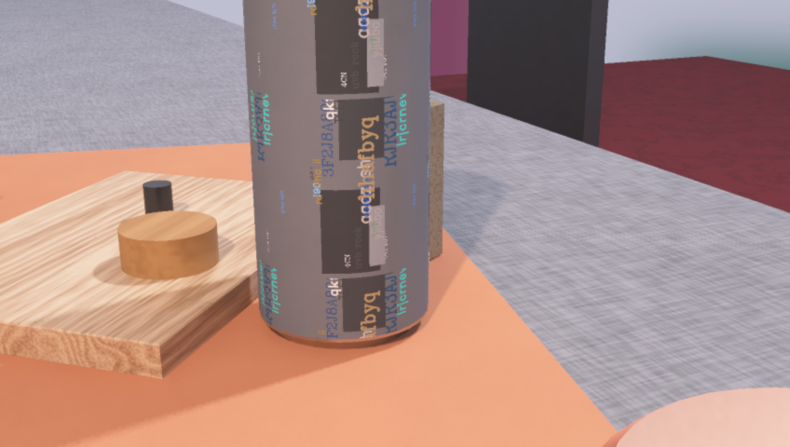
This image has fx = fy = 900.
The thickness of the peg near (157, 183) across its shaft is 11 mm.
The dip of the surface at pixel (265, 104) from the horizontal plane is 90 deg.
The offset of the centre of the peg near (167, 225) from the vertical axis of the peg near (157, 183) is 51 mm.
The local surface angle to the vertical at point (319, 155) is 0 deg.
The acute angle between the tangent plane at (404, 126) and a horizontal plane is 90 deg.
